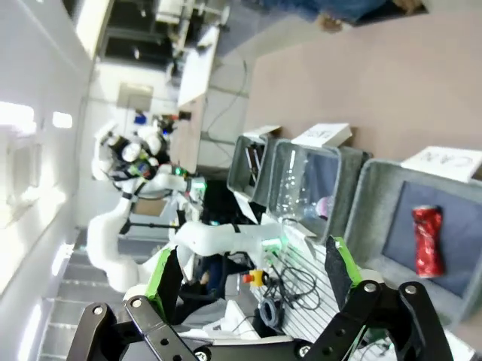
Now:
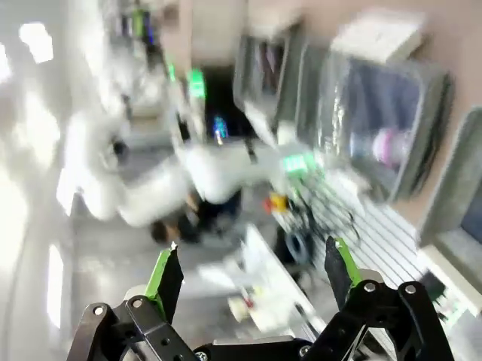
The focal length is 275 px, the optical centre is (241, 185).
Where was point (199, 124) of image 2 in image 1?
[196, 214]
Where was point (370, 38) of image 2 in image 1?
[316, 134]
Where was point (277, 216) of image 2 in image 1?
[254, 291]
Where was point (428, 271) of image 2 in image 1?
hidden
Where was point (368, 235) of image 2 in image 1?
[327, 295]
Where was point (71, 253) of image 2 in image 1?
[52, 314]
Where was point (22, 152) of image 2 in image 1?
[26, 205]
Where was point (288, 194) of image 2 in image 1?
[264, 268]
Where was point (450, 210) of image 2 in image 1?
[371, 243]
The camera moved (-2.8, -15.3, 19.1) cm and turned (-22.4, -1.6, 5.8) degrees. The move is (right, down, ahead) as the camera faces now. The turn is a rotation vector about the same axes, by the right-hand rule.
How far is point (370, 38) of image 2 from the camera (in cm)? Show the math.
In image 1: (316, 134)
Lens distortion: too large to triangulate
Depth by eye: about 36.2 cm
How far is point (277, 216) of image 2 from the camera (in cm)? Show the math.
In image 1: (254, 291)
Lens distortion: too large to triangulate
Depth by eye: about 118.2 cm
